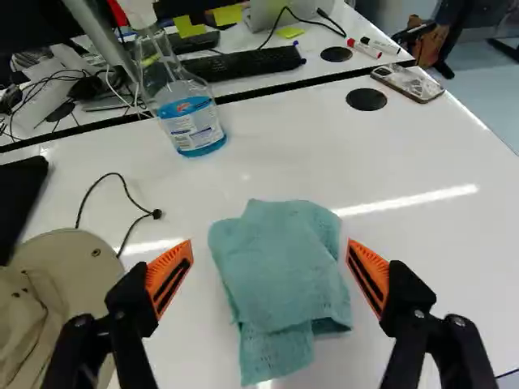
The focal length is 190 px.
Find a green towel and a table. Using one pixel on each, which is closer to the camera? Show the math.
Green towel: pixel (280, 267), depth: about 21.4 cm
Table: pixel (422, 267), depth: about 26.1 cm
Compare the depths: 21.4 < 26.1
Closer to the camera: green towel
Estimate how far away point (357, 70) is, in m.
0.516
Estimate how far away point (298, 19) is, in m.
0.660
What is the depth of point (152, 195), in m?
0.363
